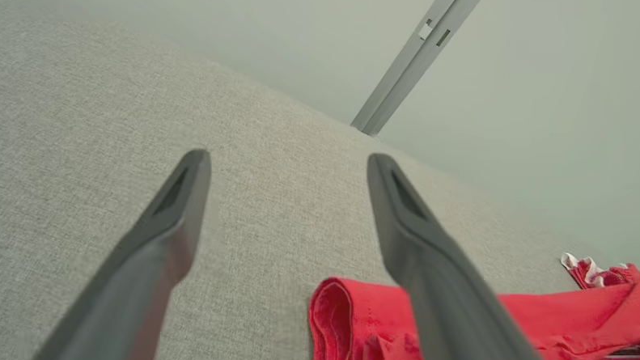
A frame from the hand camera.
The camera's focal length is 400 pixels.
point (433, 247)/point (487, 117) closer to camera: point (433, 247)
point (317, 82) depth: 0.766m
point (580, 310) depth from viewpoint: 0.361m
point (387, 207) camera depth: 0.091m
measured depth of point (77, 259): 0.195m
